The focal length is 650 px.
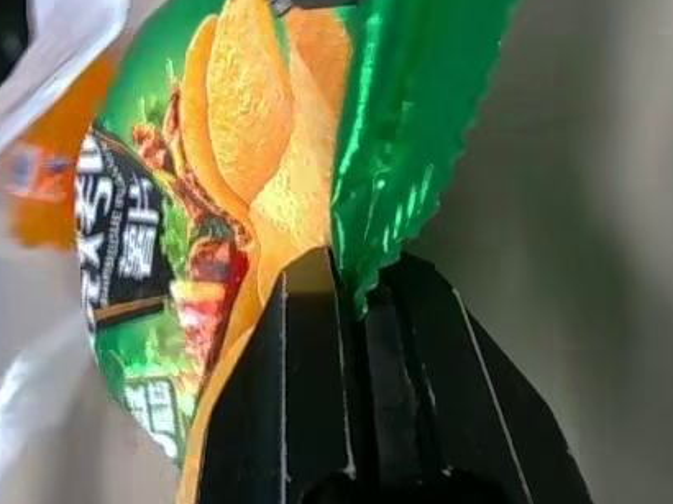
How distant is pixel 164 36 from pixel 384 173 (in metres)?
0.08

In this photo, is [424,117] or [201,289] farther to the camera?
[201,289]

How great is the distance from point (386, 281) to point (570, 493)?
30mm

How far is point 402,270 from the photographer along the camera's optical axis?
0.269 feet

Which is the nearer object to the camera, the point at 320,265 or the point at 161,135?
the point at 320,265

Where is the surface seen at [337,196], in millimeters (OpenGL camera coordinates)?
(0, 7, -77)

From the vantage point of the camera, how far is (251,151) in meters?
0.11

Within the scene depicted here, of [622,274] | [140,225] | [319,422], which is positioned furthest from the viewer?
[140,225]

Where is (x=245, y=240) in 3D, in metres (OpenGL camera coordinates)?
(-0.016, 0.002, -0.112)

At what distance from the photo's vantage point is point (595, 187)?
10.3 centimetres

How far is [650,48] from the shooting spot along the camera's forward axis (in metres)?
0.10

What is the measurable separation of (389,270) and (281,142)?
28 millimetres

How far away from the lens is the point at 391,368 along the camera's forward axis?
69mm

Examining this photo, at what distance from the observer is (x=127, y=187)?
142 millimetres

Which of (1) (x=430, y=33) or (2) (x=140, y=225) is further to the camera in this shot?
(2) (x=140, y=225)

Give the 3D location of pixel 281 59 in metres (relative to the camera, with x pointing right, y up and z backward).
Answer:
(-0.008, 0.028, -0.092)

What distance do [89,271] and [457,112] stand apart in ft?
0.38

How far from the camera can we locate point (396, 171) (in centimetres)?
7.5

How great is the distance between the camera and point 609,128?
0.10 m

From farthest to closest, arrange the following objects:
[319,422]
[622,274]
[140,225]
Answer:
[140,225] → [622,274] → [319,422]

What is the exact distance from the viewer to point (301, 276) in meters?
0.08

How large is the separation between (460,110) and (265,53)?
0.114ft
